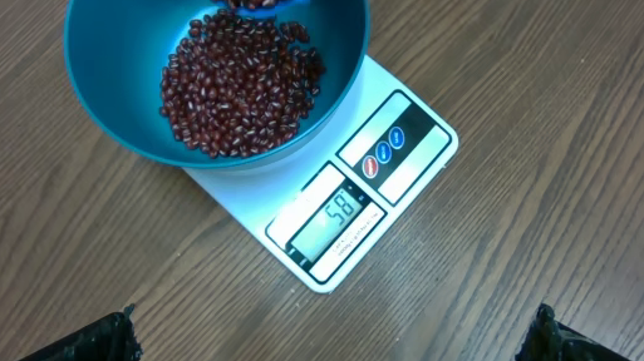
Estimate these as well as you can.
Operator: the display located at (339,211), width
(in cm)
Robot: Roughly 2.2 cm.
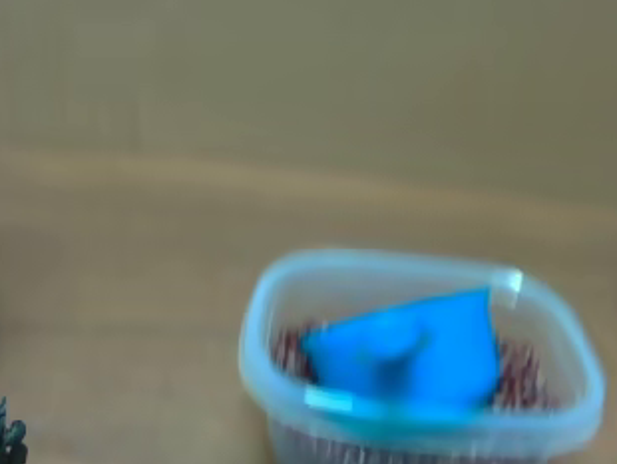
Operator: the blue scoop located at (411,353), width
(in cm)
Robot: Roughly 3.9 cm.
